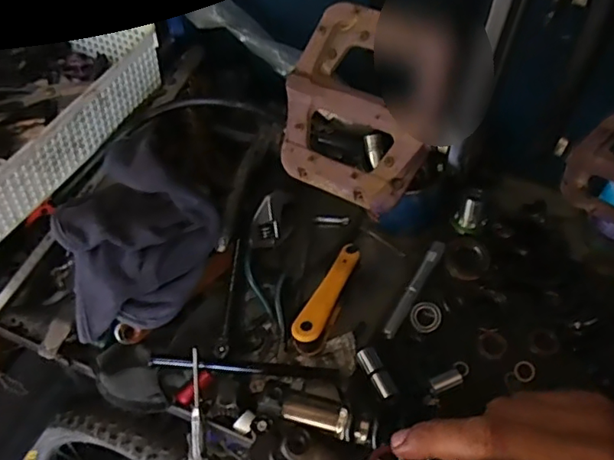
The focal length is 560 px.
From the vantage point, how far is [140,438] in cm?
77.3

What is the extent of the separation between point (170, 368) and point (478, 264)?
34.8 centimetres

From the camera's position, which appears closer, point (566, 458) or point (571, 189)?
point (566, 458)

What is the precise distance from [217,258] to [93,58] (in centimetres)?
32.6

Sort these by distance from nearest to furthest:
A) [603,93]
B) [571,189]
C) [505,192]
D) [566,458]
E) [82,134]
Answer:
[566,458], [571,189], [603,93], [82,134], [505,192]

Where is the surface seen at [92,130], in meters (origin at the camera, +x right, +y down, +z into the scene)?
(-0.226, -0.106, 0.624)

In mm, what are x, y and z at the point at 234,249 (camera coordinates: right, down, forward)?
(-77, 21, 616)

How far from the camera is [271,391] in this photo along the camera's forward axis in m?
0.51

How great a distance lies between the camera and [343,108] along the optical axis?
1.102 ft

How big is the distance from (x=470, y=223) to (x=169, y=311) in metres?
0.34

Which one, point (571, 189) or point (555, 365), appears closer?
point (571, 189)

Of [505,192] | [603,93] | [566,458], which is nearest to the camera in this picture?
[566,458]

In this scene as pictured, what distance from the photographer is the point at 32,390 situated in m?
0.80

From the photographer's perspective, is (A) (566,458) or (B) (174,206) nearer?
(A) (566,458)

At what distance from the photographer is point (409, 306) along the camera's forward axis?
0.61 meters

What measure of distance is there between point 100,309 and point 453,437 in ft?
1.33

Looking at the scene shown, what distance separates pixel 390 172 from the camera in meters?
0.32

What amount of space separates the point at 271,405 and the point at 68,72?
488mm

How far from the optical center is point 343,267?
0.61 m

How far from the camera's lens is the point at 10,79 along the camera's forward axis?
0.70 metres

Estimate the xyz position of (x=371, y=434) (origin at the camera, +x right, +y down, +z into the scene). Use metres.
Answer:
(0.057, 0.181, 0.493)

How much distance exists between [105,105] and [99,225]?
153mm

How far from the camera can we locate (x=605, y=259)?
620 millimetres
